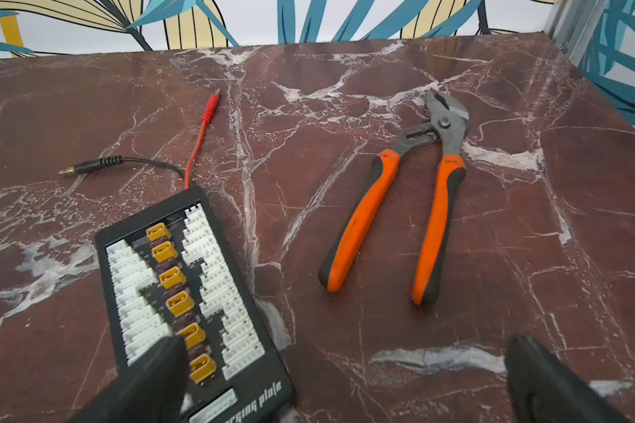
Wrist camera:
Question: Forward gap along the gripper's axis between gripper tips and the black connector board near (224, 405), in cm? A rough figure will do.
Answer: Around 3 centimetres forward.

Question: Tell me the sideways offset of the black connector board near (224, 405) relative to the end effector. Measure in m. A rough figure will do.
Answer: Best guess: 0.05 metres to the left.

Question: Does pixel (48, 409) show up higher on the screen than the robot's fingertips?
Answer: No.

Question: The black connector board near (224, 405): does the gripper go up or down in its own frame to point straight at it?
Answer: It's down.

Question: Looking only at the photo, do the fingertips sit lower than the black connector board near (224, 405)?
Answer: No.

